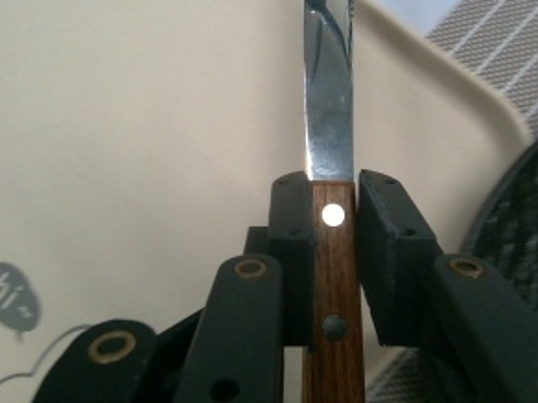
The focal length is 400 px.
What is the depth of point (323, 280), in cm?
8.7
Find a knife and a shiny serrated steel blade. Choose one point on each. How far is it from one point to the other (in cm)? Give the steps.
Knife: at (332, 365), depth ≈ 8.1 cm
Shiny serrated steel blade: at (336, 57), depth ≈ 10.4 cm
Difference across the image ≈ 6.9 cm
Depth difference = 10.4 - 8.1 = 2.3 cm
Straight-line distance = √(difference across the image² + depth difference²) = √(6.9² + 2.3²) = 7.3 cm
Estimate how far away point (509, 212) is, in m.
0.122
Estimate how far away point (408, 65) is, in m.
0.158
